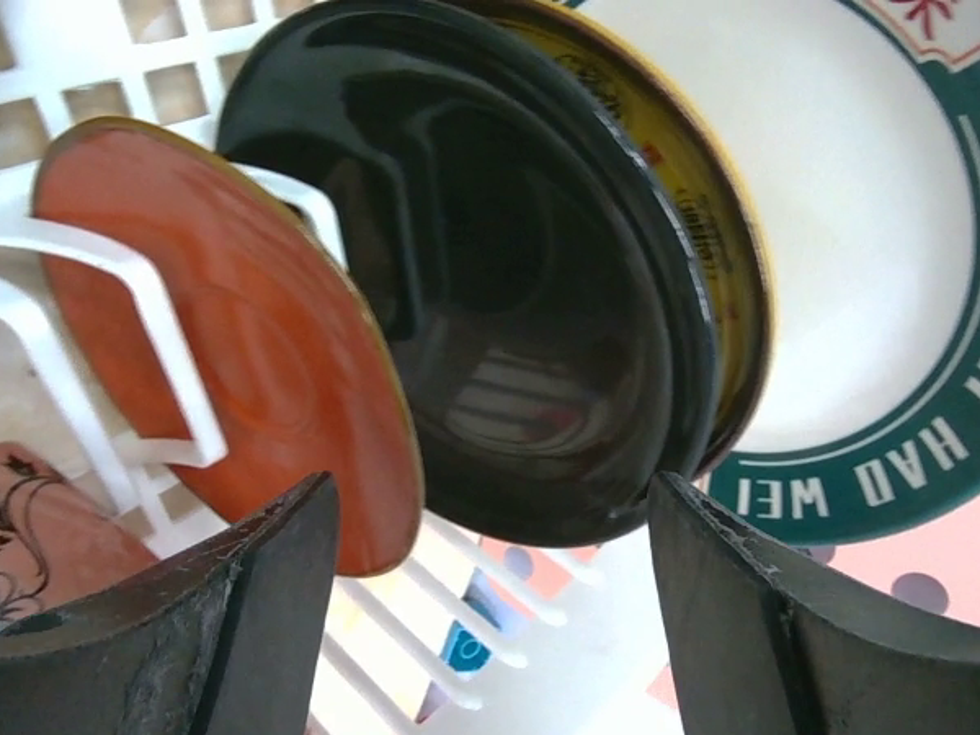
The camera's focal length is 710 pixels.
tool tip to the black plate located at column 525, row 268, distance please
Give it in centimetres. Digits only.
5
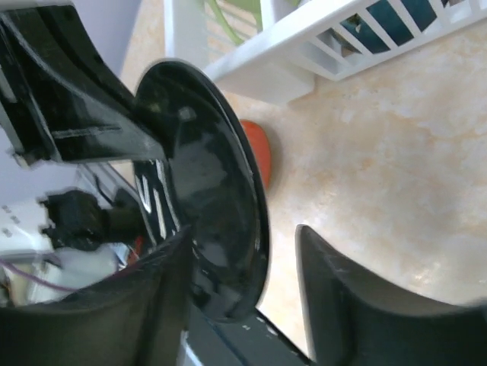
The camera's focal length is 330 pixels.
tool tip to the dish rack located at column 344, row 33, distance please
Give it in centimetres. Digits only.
18
